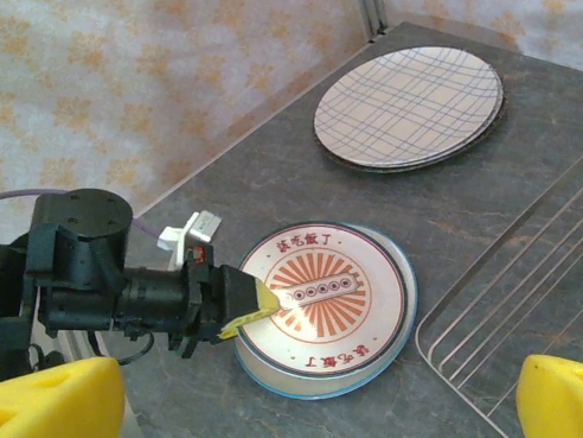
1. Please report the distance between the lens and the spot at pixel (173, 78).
74.0cm
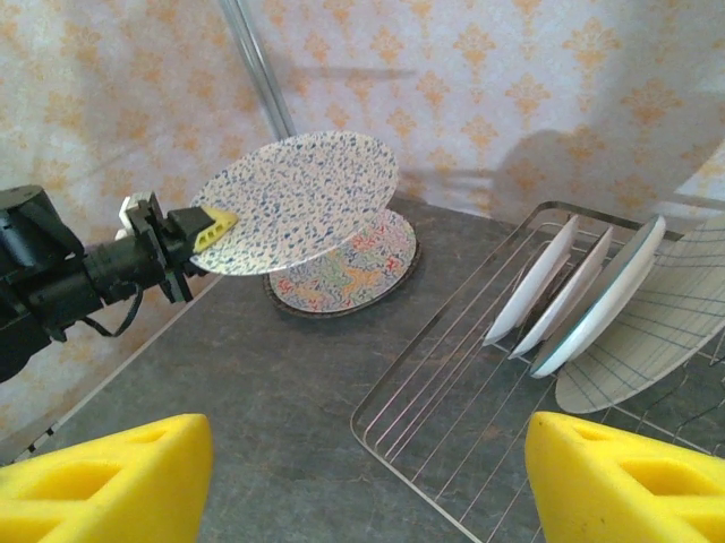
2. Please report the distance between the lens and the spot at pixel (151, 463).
7.0cm
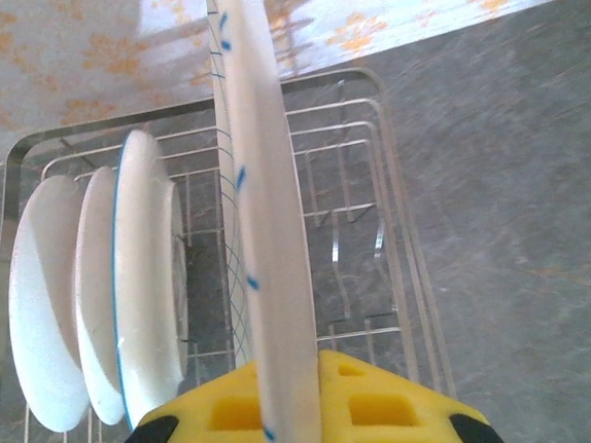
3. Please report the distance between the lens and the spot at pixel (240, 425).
7.2cm
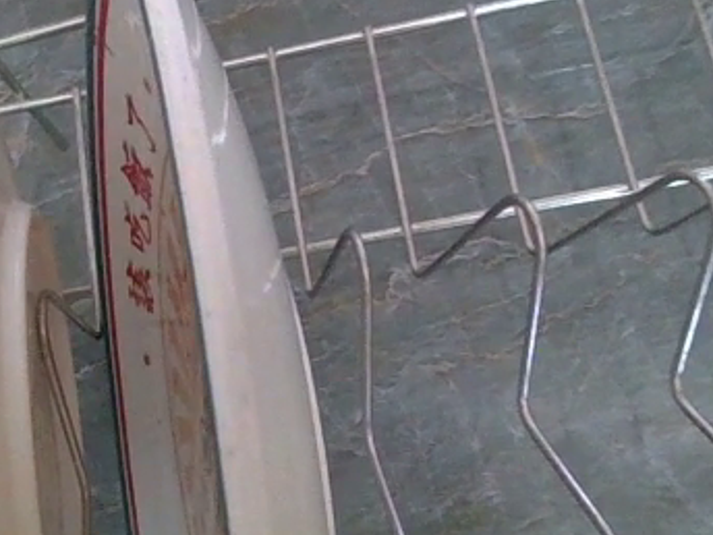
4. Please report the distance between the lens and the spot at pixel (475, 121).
25.9cm
